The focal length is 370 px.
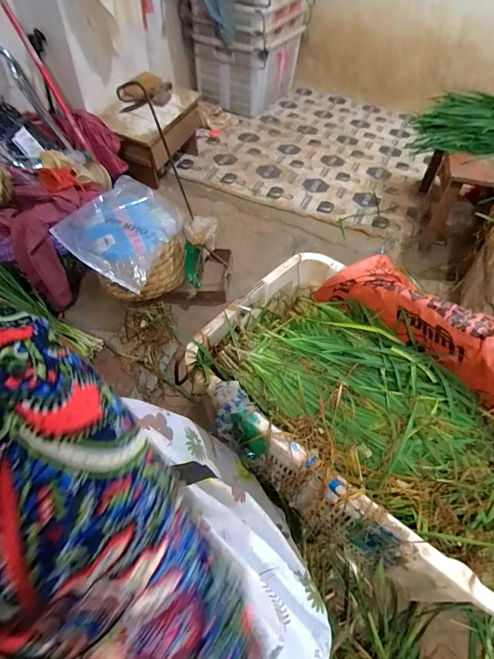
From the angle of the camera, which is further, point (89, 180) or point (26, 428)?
point (89, 180)

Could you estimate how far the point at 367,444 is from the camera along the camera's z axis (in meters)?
0.71

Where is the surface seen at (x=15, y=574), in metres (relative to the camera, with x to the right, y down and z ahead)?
(-0.080, 0.084, 0.128)

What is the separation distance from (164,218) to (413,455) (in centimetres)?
101.1

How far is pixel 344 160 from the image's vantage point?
2016 mm

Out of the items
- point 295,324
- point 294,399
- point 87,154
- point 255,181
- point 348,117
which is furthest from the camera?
point 348,117

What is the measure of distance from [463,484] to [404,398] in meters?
0.18

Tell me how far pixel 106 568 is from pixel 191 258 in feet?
3.82

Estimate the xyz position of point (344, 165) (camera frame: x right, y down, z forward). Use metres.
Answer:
(0.518, -0.871, 1.976)

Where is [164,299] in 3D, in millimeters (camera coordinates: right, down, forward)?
(-292, -105, 1311)

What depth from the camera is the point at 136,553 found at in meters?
0.16

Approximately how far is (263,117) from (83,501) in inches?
107.29

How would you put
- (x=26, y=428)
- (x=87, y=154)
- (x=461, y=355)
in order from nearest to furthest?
(x=26, y=428), (x=461, y=355), (x=87, y=154)

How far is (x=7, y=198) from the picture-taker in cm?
107.5

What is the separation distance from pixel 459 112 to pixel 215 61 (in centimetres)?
161.1

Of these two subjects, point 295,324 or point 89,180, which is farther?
point 89,180

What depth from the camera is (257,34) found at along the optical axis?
213.9cm

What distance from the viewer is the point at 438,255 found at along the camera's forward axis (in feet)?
4.96

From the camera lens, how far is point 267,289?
0.90 meters

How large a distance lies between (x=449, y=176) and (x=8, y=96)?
1.59 m

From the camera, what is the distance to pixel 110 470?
146mm

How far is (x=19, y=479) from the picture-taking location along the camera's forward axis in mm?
122
